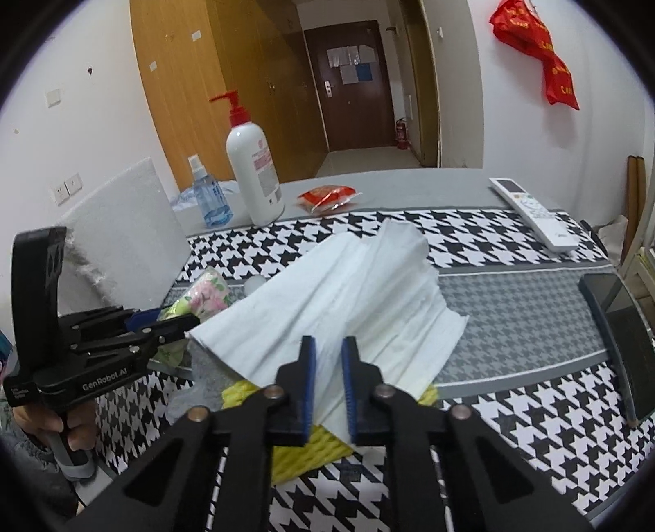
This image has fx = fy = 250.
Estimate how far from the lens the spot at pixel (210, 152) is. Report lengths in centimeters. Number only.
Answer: 125.0
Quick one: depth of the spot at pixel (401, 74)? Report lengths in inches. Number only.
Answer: 93.4
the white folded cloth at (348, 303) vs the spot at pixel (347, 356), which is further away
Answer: white folded cloth at (348, 303)
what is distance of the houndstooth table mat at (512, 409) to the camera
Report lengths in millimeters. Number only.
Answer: 111
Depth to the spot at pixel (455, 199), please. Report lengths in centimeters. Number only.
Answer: 31.1
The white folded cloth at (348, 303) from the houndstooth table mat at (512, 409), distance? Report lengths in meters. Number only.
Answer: 0.130
